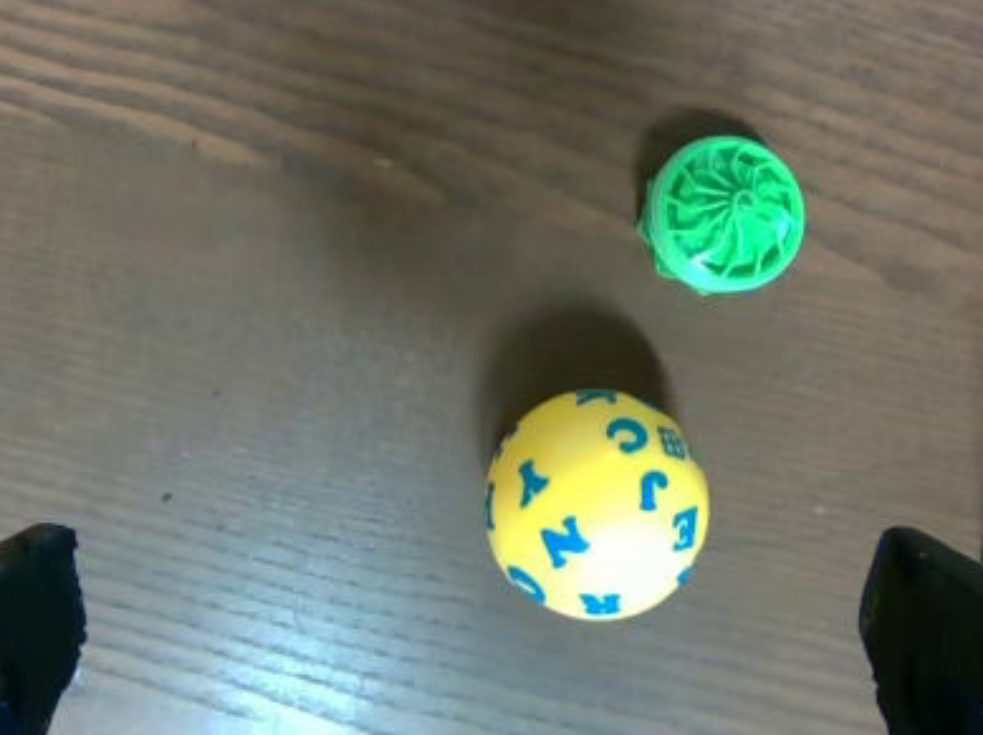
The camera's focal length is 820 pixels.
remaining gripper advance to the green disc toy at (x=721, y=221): 17.6cm.
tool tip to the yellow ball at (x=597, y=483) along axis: 10.2cm.
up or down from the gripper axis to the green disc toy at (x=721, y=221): Down.
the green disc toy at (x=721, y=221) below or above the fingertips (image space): Above.
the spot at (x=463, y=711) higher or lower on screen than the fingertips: Lower.
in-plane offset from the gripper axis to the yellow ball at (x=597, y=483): Right 3.7cm, down 7.3cm.
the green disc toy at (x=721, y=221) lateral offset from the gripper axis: Right 8.4cm.
